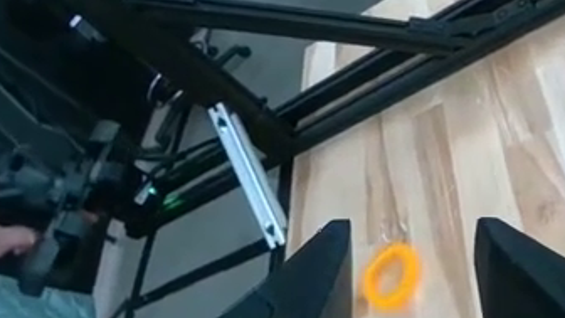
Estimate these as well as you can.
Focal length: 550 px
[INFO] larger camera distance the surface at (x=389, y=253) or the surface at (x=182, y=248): the surface at (x=182, y=248)
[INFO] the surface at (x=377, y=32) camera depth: 0.48 m
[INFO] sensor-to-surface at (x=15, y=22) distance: 2.78 m
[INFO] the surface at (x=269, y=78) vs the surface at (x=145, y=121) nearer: the surface at (x=269, y=78)
